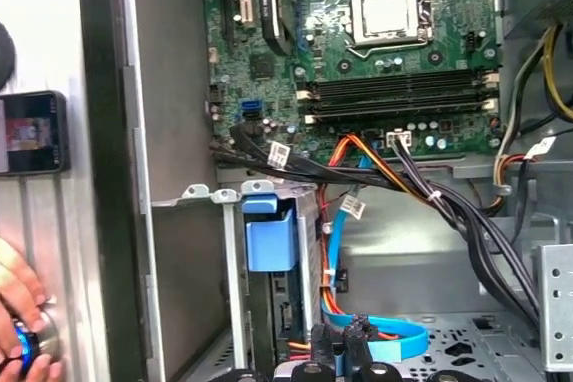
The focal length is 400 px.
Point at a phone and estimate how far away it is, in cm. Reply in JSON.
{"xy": [30, 122], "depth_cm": 38.5}
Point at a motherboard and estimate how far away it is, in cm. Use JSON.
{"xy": [366, 39], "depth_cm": 33.1}
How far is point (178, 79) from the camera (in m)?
0.297
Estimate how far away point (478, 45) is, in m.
0.324
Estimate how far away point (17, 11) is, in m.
0.396
